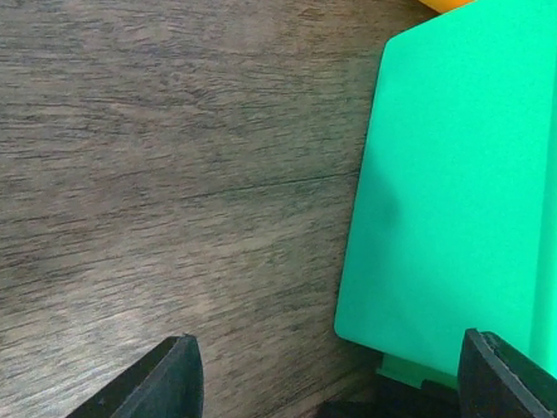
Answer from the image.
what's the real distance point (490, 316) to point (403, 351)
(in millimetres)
31 mm.

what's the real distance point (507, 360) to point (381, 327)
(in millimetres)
63 mm.

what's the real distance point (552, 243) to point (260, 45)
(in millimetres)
97 mm.

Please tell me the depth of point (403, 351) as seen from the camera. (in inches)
5.1 in.

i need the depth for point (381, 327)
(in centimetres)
13.6 cm.

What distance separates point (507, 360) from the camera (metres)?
0.075 m.

